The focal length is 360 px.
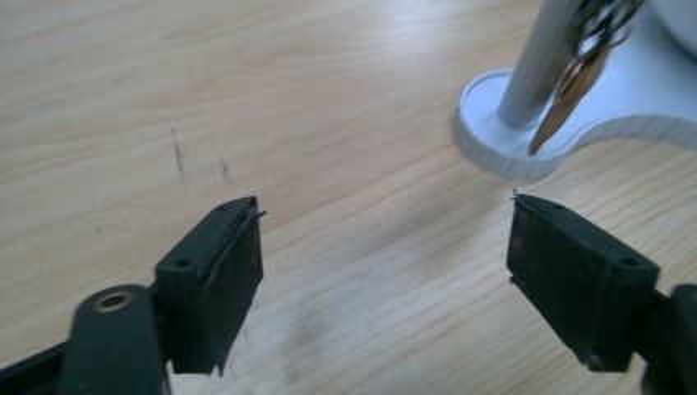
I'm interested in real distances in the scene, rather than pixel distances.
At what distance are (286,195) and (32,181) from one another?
0.131m

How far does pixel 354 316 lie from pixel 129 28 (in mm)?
237

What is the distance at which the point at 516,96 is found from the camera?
160mm

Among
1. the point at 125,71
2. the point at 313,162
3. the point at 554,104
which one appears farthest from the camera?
the point at 125,71

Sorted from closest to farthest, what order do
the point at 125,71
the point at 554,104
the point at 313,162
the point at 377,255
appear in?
the point at 554,104
the point at 377,255
the point at 313,162
the point at 125,71

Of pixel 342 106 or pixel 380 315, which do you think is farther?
pixel 342 106

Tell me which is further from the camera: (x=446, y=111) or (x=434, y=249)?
(x=446, y=111)

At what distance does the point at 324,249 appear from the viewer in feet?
0.519

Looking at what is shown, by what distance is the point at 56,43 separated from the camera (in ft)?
0.757

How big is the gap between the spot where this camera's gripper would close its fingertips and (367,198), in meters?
0.057

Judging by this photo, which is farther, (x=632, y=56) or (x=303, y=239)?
(x=632, y=56)

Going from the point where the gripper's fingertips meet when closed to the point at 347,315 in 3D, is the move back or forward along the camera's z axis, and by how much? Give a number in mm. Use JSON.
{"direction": "forward", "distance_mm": 31}

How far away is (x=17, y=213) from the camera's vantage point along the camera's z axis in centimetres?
17.1

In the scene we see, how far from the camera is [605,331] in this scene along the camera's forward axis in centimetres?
6.9

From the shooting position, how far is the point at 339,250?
0.517 feet

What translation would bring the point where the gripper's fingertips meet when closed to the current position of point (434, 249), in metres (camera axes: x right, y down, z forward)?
(0.028, 0.015, 0.043)

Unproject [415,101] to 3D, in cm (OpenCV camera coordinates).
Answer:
(3.7, -5.4, 19.8)

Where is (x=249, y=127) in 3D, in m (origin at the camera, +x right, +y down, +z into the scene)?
(-0.054, -0.038, 0.192)

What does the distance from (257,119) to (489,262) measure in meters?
0.137

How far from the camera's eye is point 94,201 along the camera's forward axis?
173 millimetres

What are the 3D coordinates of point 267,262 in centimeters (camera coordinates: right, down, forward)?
(-3.6, 2.8, 15.6)

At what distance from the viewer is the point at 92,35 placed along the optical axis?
0.764 feet

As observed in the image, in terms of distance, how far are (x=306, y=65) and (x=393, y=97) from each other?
5.8 centimetres

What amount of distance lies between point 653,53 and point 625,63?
0.019 meters

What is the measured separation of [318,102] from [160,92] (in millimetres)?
93

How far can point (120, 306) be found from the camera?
6.3 cm

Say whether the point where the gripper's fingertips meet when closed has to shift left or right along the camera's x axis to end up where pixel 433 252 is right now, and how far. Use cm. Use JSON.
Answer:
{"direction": "right", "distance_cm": 2.7}
